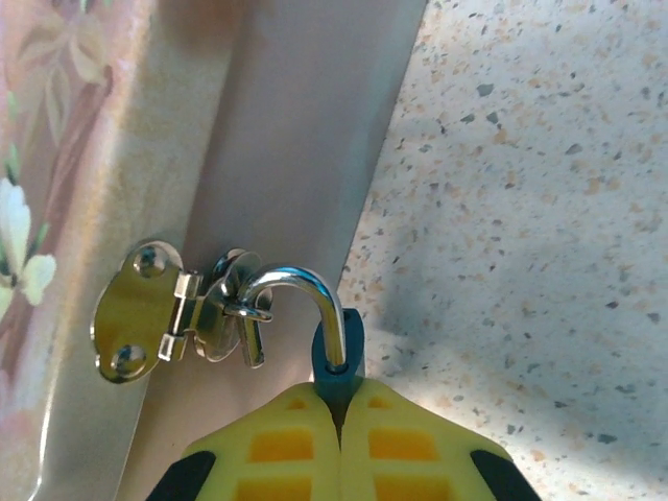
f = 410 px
What's the spatial distance between the pink tin at (282, 125) and the spot at (565, 60) in cm? 8.0
Need depth of the pink tin at (282, 125) from the camera. Measure in cm. 8.5
Of the metal hasp at (146, 313) and the padlock at (339, 350), which lies nearer to the camera? metal hasp
